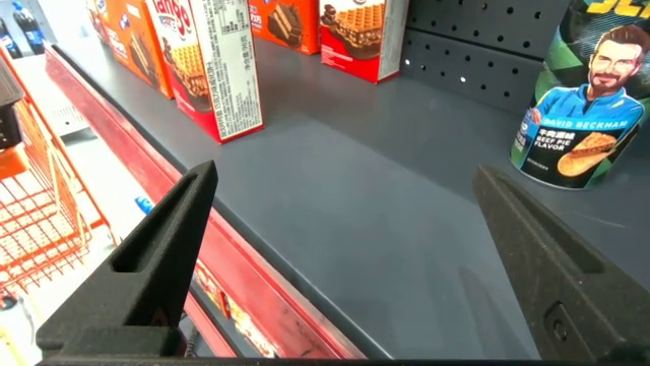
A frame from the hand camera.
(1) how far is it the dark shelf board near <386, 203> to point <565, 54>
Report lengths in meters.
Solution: 0.158 m.
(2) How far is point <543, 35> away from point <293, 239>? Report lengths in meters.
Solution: 0.298 m.
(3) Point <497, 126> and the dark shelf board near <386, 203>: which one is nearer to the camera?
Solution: The dark shelf board near <386, 203>.
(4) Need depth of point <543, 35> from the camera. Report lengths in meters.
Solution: 0.309 m.
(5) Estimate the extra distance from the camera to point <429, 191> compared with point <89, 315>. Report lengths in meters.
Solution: 0.198 m.
